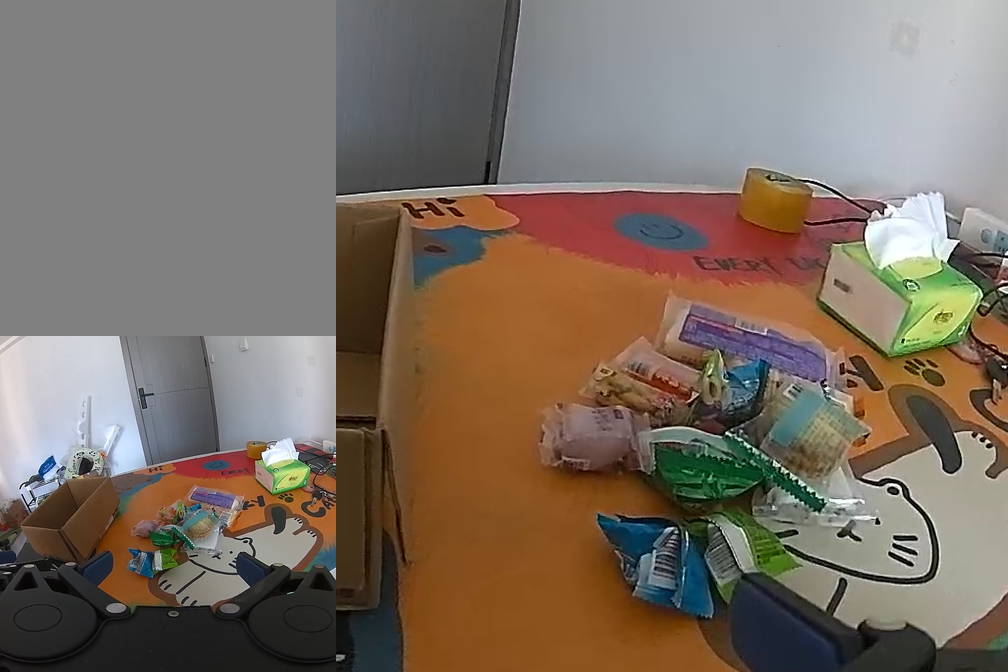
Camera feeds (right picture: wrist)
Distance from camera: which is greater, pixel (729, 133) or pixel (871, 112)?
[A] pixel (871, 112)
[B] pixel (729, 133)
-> B
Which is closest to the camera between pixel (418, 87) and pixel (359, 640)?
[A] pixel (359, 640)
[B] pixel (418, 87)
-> A
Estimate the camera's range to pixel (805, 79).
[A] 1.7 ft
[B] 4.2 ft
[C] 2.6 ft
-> B
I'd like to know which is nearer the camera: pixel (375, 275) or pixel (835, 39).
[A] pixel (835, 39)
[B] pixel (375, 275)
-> B
